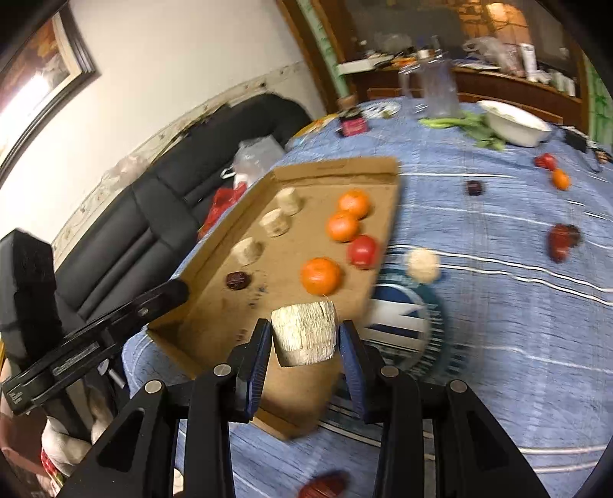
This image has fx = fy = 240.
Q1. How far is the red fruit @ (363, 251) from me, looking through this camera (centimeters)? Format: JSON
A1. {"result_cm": 19.4}

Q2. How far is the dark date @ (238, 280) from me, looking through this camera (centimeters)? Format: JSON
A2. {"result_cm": 23.9}

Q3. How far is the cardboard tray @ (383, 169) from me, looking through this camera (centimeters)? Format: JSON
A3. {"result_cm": 27.0}

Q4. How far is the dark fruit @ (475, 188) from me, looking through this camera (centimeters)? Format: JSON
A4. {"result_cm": 21.2}

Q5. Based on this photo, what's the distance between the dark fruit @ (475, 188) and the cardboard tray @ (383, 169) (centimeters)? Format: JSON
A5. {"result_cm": 12.1}

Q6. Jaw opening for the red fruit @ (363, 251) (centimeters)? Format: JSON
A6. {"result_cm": 2.8}

